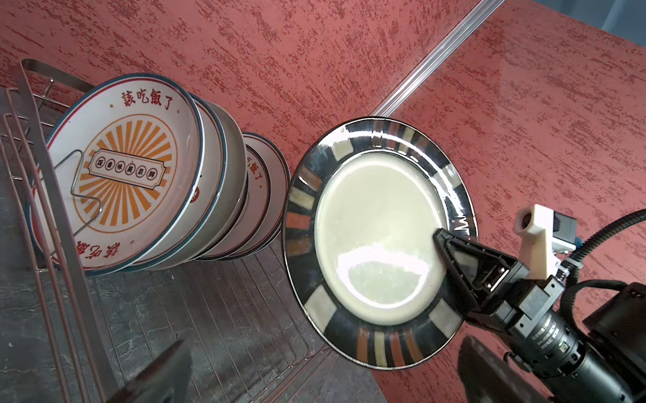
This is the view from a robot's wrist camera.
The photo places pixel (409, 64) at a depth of 0.809 m.
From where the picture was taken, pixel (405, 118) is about 0.847 m away.
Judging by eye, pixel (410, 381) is 0.670 m from the camera.
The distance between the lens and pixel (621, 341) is 0.228 m.
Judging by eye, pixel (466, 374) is 0.090 m from the camera.
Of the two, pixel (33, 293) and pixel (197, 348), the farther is pixel (197, 348).
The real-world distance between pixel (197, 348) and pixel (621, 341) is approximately 0.430 m.
